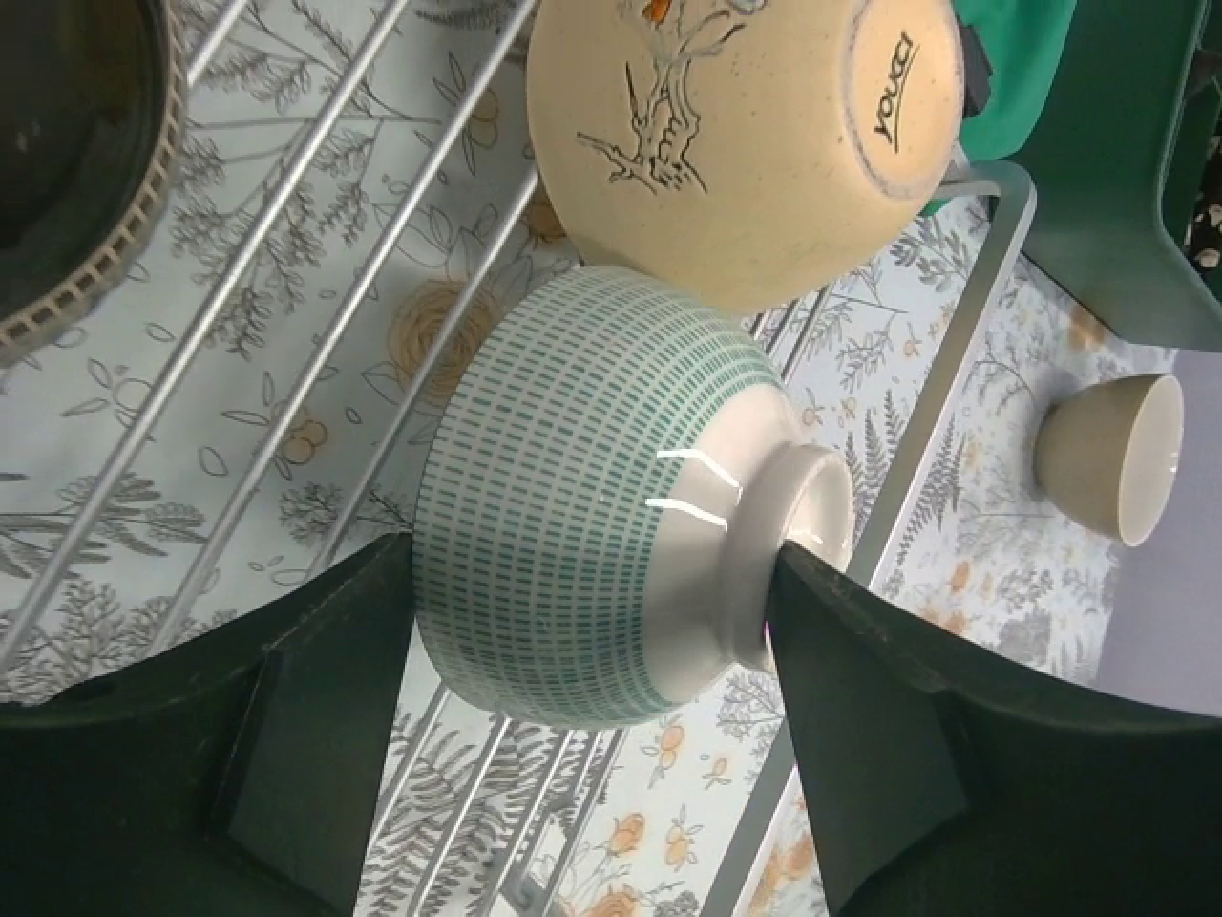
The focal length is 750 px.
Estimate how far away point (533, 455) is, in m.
0.135
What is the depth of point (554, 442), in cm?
13.4
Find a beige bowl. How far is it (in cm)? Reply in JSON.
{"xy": [1110, 444], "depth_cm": 46.1}
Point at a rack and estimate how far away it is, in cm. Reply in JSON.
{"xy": [732, 883], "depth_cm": 20.6}
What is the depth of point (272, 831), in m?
0.084
